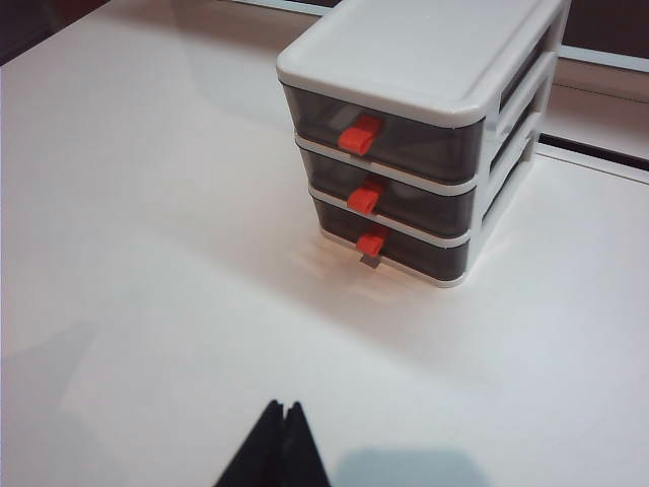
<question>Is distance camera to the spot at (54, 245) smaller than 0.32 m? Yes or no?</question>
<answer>No</answer>
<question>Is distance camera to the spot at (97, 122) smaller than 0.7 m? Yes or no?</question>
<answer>Yes</answer>
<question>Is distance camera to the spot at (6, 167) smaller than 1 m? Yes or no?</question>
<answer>Yes</answer>
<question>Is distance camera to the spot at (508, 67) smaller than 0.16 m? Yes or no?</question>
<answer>No</answer>
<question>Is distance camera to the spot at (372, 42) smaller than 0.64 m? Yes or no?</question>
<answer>Yes</answer>
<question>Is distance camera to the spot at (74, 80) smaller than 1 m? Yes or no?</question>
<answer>Yes</answer>
